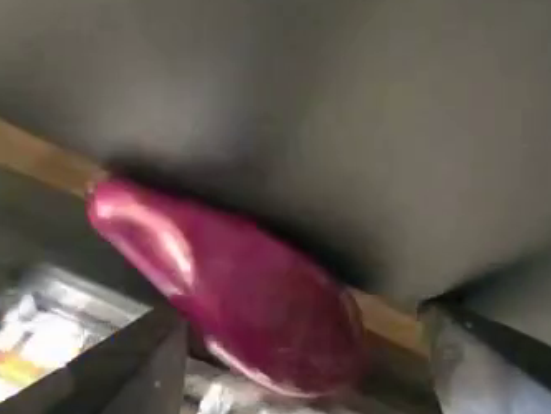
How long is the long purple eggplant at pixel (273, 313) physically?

It measures roughly 6.1 centimeters.

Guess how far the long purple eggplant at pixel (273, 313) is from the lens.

9.7 centimeters or so.

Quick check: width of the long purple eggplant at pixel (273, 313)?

Probably around 2.1 centimeters.

